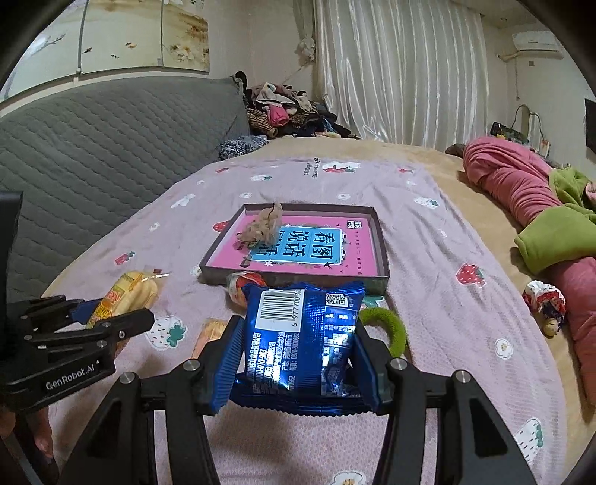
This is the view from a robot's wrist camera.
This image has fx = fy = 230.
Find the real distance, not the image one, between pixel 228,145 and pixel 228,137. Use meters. 0.145
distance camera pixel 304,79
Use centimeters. 202.7
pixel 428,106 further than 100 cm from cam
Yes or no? yes
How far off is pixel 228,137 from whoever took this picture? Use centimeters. 130.5
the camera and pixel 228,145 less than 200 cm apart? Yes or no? yes
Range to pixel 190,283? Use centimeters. 36.5
